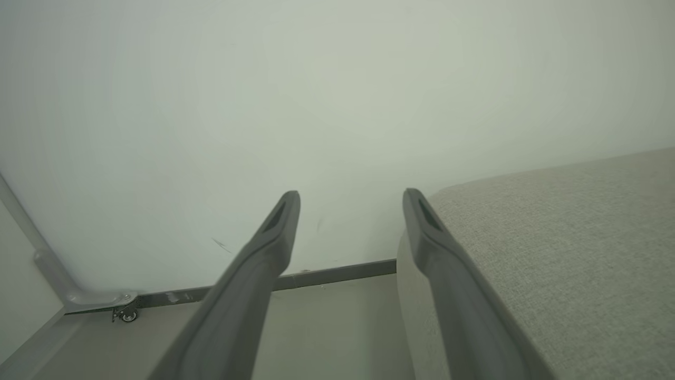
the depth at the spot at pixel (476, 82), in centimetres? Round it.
51 cm

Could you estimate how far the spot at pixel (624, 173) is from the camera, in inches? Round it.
12 in

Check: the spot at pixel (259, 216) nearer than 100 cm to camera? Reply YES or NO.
YES

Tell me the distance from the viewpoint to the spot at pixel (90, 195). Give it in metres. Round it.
0.63 m

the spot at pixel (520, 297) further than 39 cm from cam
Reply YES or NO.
NO

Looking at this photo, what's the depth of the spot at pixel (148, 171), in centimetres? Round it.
60 cm

